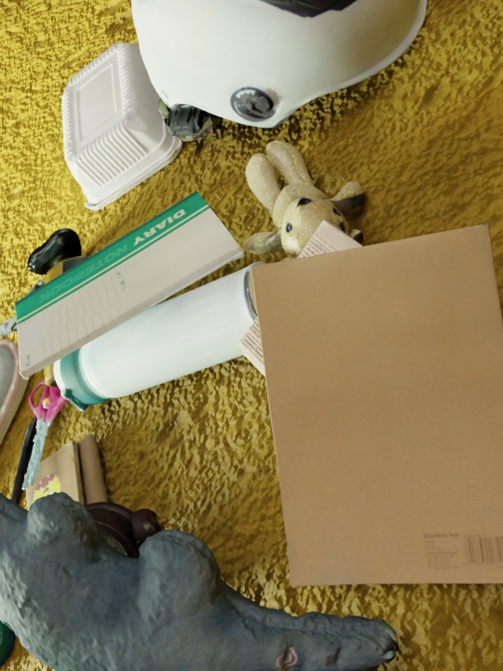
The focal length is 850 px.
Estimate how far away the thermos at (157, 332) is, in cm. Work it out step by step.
Opposite edges: (58, 386), (254, 306)
True size parallel to the image plane ≈ 18.1 cm
Size in pixels = √((254 - 58)² + (386 - 306)²) = 212 px
Depth = focal length · true size / size in pixels = 850 · 18.1 / 212 = 72.6 cm
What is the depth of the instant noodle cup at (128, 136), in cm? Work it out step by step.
Opposite edges: (84, 66), (138, 185)
True size parallel to the image plane ≈ 14.0 cm
Size in pixels = √((138 - 84)² + (185 - 66)²) = 131 px
Depth = focal length · true size / size in pixels = 850 · 14.0 / 131 = 90.8 cm
